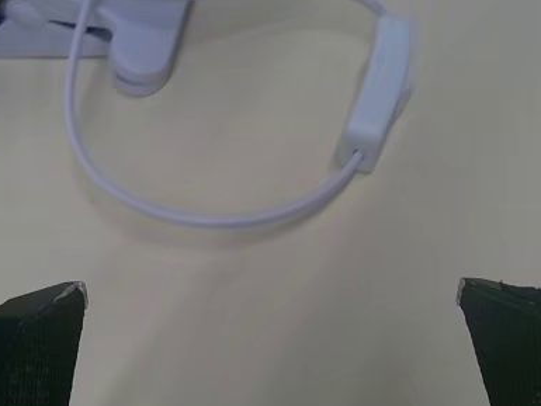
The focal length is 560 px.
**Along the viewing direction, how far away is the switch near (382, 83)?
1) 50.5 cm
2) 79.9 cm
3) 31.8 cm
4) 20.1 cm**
4

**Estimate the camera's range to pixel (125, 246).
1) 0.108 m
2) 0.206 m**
2

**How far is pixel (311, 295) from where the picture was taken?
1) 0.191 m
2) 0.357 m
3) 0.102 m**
1

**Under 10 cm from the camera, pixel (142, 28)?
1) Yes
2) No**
2

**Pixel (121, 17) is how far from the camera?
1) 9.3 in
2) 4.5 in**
1

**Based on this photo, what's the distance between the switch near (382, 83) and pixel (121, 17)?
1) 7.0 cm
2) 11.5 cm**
2

